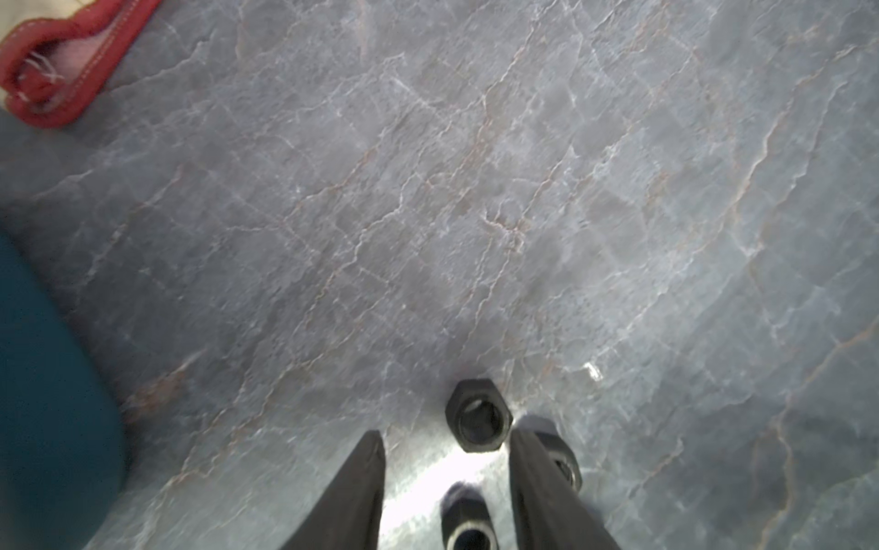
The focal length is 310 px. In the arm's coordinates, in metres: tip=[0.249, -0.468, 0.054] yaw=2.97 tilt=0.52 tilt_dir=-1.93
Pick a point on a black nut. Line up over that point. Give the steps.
Black nut: at (477, 413)
Spot straight below the gripper: (433, 400)
Error right in the image ≈ 0.018 m
Error up in the image ≈ -0.004 m
Image right, in the arm's axes = (cos(yaw), sin(yaw)) = (cos(2.97), sin(2.97)) = (-0.985, 0.171)
Image up, in the arm's axes = (-sin(yaw), cos(yaw)) = (-0.171, -0.985)
Move = error right × image right + error up × image up = 0.018 × (-0.985, 0.171) + (-0.004) × (-0.171, -0.985) = (-0.017, 0.007) m
New position = tip + move = (0.249, -0.468) + (-0.017, 0.007) = (0.232, -0.461) m
Distance to move = √((-0.017)² + 0.007²) = 0.018 m
Lined up before the move (within 0.02 m)? 0.018 < 0.02, so yes
